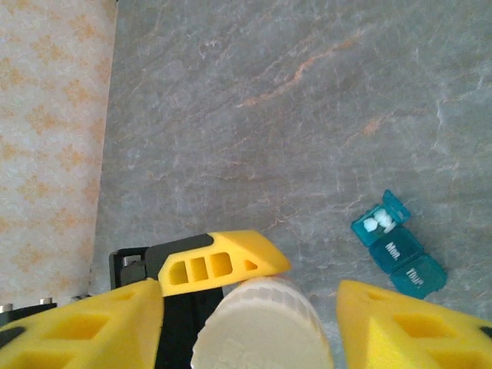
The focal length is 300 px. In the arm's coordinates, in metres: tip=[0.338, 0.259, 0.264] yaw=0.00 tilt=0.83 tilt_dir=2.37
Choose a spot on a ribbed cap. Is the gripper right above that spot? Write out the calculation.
Ribbed cap: pixel (261, 327)
Spot straight below the gripper: (250, 295)
Error right in the picture ≈ 0.009 m
Error up in the picture ≈ -0.005 m
Picture right, in the arm's axes = (cos(yaw), sin(yaw)) = (cos(0.00), sin(0.00)) = (1.000, 0.000)
Picture up, in the arm's axes = (-sin(yaw), cos(yaw)) = (0.000, 1.000)
Move = error right × picture right + error up × picture up = 0.009 × (1.000, 0.000) + (-0.005) × (0.000, 1.000) = (0.009, -0.005) m
Goal = tip + move = (0.338, 0.259) + (0.009, -0.005) = (0.347, 0.254) m
Length of the move = √(0.009² + (-0.005)²) = 0.010 m
Lined up (within 0.02 m)? 0.010 < 0.02, so yes
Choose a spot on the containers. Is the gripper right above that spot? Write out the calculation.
Containers: pixel (401, 247)
Spot straight below the gripper: (250, 295)
Error right in the picture ≈ -0.001 m
Error up in the picture ≈ -0.009 m, ignoring height (the point only appears above the landing spot because of the viewpoint)
Picture right, in the arm's axes = (cos(yaw), sin(yaw)) = (cos(0.00), sin(0.00)) = (1.000, 0.000)
Picture up, in the arm's axes = (-sin(yaw), cos(yaw)) = (0.000, 1.000)
Move = error right × picture right + error up × picture up = -0.001 × (1.000, 0.000) + (-0.009) × (0.000, 1.000) = (-0.001, -0.009) m
Goal = tip + move = (0.338, 0.259) + (-0.001, -0.009) = (0.337, 0.250) m
Length of the move = √((-0.001)² + (-0.009)²) = 0.009 m
Lined up (within 0.02 m)? 0.009 < 0.02, so yes
